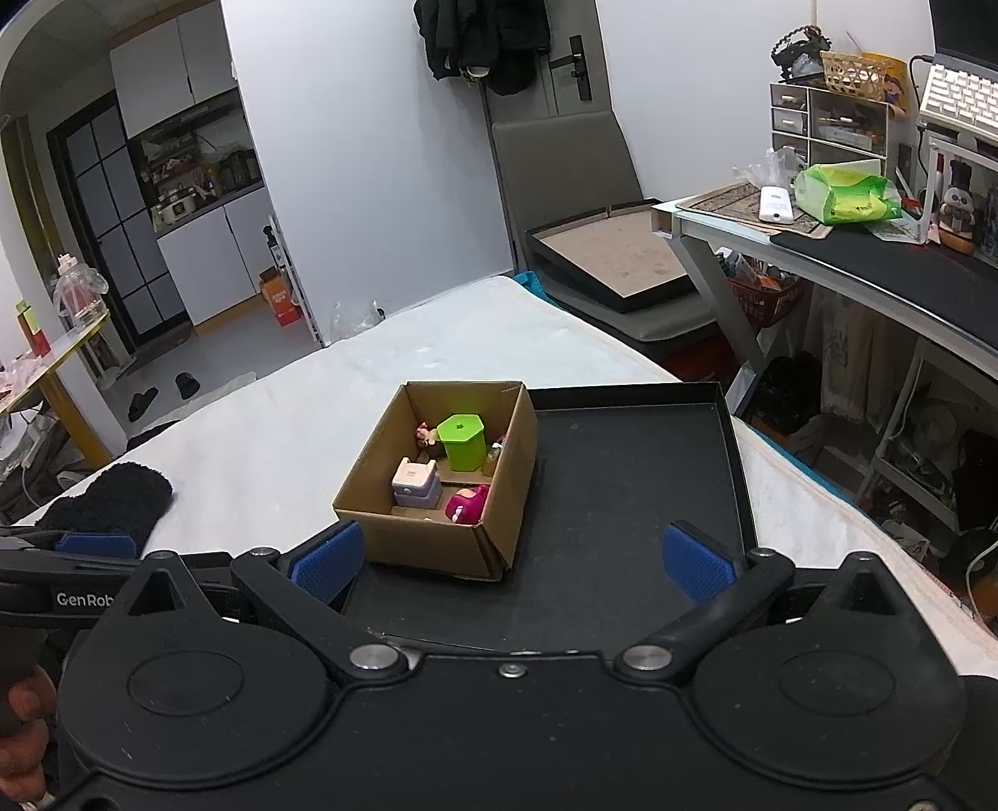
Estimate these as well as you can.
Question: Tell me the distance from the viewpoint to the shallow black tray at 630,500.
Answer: 47.1 centimeters

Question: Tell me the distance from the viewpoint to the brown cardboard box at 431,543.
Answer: 39.0 centimeters

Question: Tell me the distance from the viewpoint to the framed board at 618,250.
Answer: 95.2 centimeters

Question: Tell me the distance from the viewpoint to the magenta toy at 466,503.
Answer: 44.0 centimeters

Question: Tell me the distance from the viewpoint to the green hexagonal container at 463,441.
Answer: 50.2 centimeters

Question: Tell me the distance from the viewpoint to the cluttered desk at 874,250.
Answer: 36.8 centimeters

